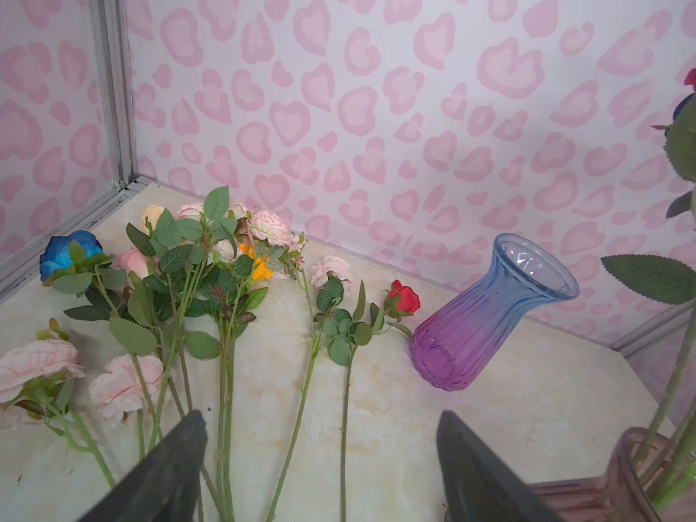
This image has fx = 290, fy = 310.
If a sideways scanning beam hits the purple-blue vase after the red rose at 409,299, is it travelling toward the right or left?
Right
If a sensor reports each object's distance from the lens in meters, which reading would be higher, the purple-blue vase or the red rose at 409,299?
The red rose
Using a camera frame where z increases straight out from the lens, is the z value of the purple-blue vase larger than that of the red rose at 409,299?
No
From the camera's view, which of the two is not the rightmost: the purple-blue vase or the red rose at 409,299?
The red rose
